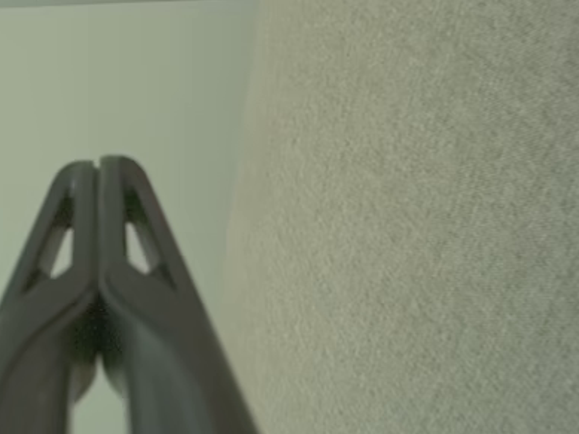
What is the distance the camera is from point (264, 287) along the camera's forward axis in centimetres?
44.8

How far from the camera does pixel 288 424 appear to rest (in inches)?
16.49

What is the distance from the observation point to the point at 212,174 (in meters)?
0.89

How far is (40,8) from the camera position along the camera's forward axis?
2.273ft

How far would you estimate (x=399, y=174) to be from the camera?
10.92 inches

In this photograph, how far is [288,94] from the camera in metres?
0.38

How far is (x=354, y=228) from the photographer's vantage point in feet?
1.03

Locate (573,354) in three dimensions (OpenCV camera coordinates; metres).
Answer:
(0.067, 0.033, 0.212)

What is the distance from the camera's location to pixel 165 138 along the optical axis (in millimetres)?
836

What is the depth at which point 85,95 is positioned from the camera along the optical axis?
77.1cm
